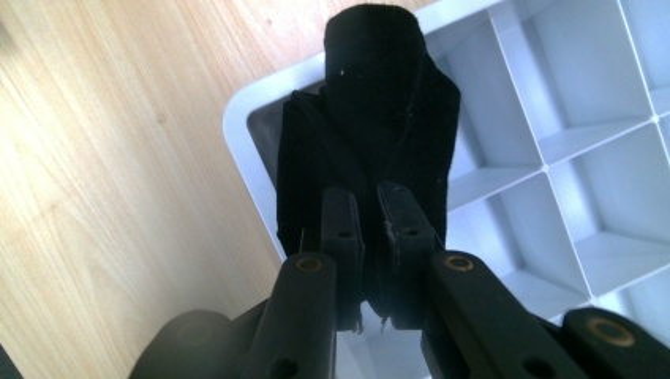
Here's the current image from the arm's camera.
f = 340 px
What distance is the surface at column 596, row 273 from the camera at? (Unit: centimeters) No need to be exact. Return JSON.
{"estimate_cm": 19}
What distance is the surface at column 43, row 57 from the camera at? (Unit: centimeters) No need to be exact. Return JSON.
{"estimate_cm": 19}
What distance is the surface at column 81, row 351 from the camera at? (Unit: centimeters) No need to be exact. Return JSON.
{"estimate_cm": 21}
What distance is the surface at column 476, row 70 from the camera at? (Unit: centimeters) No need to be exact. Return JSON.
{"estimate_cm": 18}
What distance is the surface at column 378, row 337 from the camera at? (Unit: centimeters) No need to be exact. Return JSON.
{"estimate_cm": 22}
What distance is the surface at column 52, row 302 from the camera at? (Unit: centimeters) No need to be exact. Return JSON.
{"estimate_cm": 21}
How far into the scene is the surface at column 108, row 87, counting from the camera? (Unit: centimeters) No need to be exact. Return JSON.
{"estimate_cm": 20}
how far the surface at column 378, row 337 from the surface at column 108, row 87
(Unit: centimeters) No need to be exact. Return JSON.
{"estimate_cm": 22}
